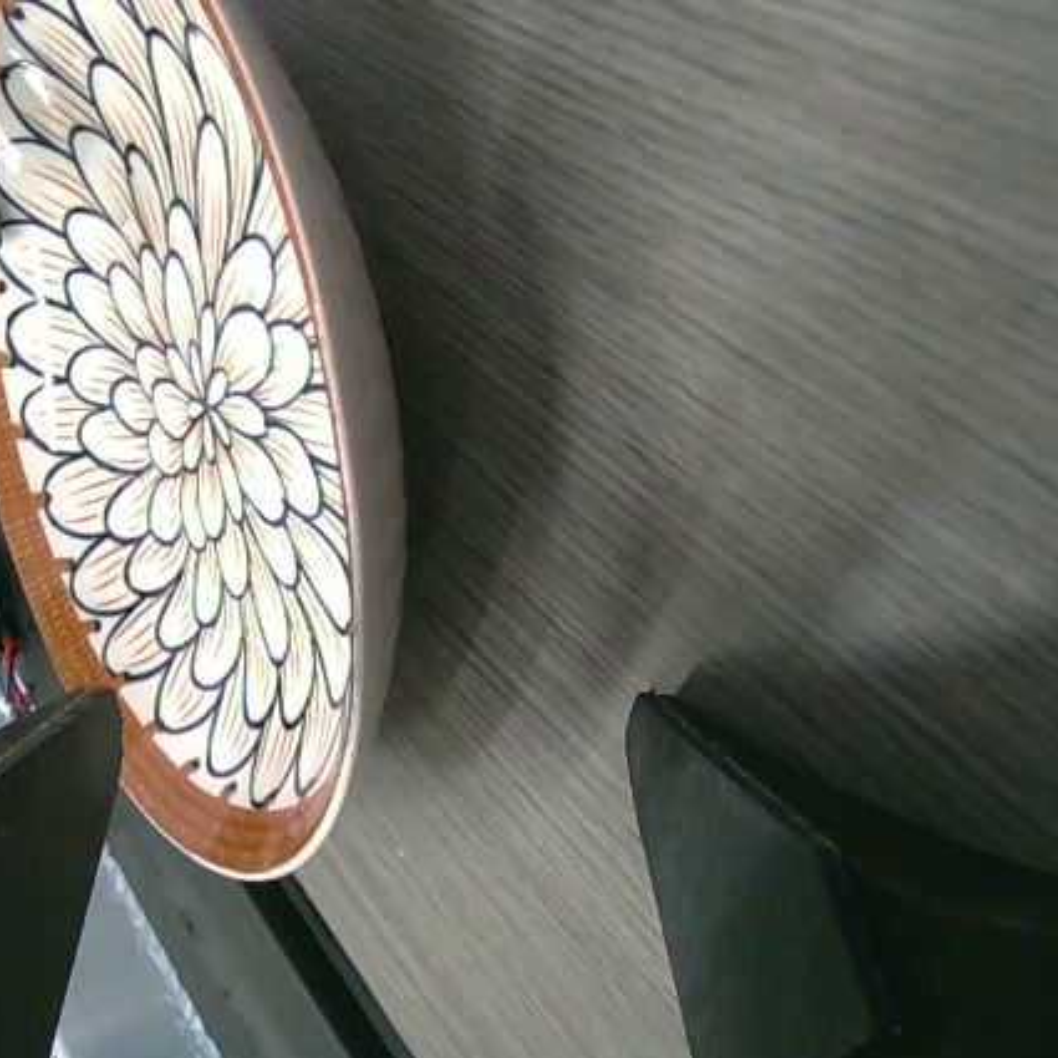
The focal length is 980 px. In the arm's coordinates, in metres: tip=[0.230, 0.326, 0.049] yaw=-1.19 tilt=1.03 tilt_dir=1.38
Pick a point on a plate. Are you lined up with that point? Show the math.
Plate: pixel (170, 337)
Spot straight below the gripper: (373, 712)
Error right in the picture ~ -0.118 m
Error up in the picture ~ 0.041 m
Picture right, in the arm's axes = (cos(yaw), sin(yaw)) = (cos(-1.19), sin(-1.19)) = (0.372, -0.928)
Picture up, in the arm's axes = (-sin(yaw), cos(yaw)) = (0.928, 0.372)
Move = error right * picture right + error up * picture up = -0.118 * (0.372, -0.928) + 0.041 * (0.928, 0.372) = (-0.006, 0.125) m
Goal = tip + move = (0.230, 0.326) + (-0.006, 0.125) = (0.224, 0.451) m
Length of the move = sqrt((-0.006)**2 + 0.125**2) = 0.125 m
Lined up (within 0.02 m)? 0.125 >= 0.02, so no
